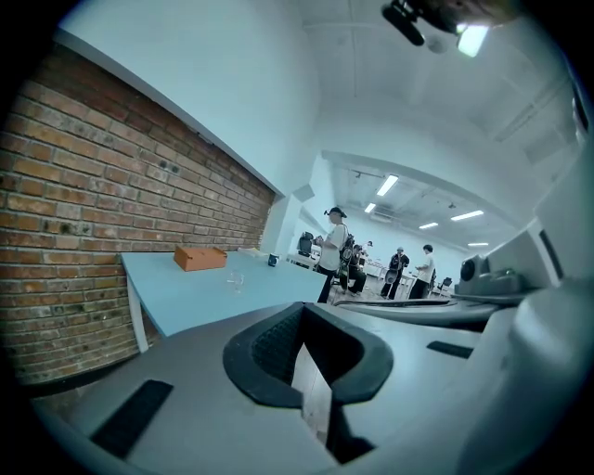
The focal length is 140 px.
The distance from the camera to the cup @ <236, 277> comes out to 60.5 cm.
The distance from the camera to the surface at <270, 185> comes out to 123.7 cm.
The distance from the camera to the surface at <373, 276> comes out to 499.6 cm.
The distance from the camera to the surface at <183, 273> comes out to 49.5 cm.
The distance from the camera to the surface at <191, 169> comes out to 62.1 cm.
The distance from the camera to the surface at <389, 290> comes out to 333.1 cm.
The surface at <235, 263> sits 86.9 cm from the camera.
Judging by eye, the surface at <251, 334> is 6.1 cm from the camera.
